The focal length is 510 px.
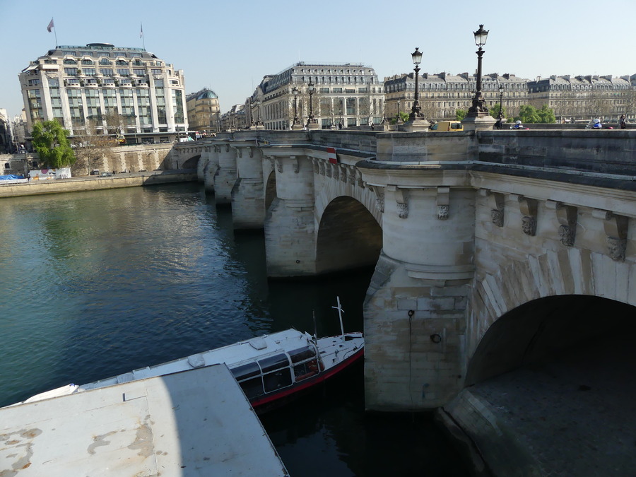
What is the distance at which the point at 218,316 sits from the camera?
25891 millimetres

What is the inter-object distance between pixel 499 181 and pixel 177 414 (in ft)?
29.1

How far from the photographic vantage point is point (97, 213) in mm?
58750

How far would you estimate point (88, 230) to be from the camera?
48688mm

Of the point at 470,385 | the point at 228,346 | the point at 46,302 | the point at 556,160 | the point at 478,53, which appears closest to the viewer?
the point at 556,160

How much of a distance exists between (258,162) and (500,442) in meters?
34.6

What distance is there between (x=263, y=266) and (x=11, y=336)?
15.3 metres

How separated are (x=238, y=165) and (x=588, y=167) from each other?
38.8m

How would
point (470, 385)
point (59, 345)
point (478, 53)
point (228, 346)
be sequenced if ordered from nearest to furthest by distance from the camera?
1. point (478, 53)
2. point (470, 385)
3. point (228, 346)
4. point (59, 345)

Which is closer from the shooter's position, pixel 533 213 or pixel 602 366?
pixel 533 213

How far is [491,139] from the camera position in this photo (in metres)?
12.7

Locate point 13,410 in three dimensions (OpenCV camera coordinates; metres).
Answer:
(-6.22, 3.52, 10.47)

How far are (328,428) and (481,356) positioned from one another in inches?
217

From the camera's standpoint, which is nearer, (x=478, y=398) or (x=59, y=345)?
(x=478, y=398)

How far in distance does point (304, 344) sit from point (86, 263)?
2381 cm

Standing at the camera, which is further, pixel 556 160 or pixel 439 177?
pixel 439 177

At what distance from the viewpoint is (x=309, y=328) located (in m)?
24.5

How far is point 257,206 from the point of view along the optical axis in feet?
147

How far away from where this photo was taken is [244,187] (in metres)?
44.6

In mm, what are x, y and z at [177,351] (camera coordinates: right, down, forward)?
(-6019, 4827, 21922)

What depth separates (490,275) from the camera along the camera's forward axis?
44.4ft

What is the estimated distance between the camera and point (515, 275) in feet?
40.6

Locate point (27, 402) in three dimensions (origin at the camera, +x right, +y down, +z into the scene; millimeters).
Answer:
(-6550, 3702, 11594)
